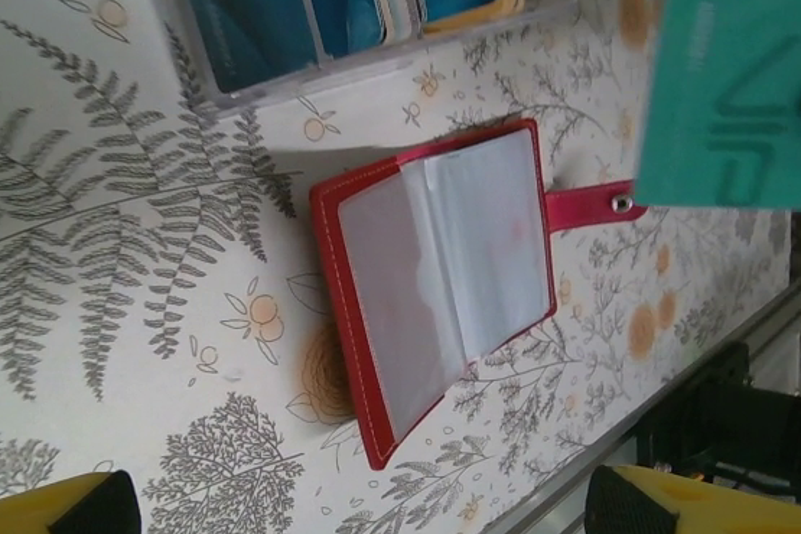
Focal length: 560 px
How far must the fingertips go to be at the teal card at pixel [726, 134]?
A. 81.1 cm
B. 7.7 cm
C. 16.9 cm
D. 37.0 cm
C
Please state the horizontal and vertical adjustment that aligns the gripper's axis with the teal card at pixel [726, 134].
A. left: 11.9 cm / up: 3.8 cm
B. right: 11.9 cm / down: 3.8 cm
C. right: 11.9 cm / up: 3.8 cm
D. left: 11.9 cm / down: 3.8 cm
C
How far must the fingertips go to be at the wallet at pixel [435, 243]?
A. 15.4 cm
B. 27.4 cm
A
